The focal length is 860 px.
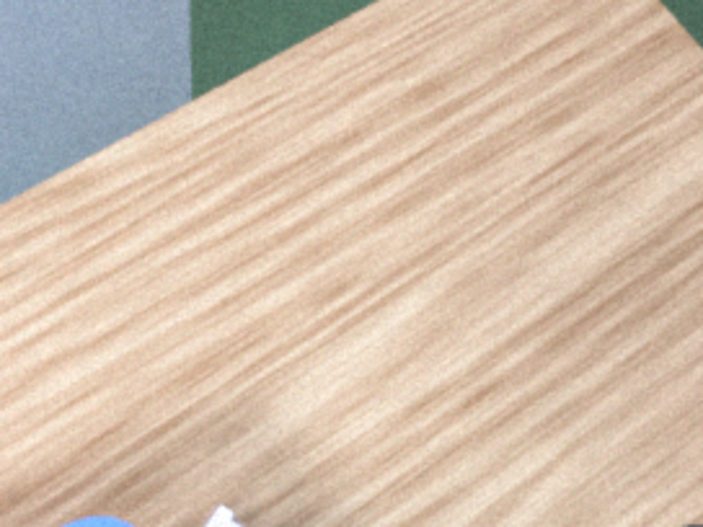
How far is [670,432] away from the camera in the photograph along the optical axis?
332mm

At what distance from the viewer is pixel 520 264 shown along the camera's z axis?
34.9 centimetres

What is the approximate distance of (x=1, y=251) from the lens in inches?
12.39

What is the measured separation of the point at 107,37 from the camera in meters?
0.869

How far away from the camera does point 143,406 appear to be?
301 millimetres
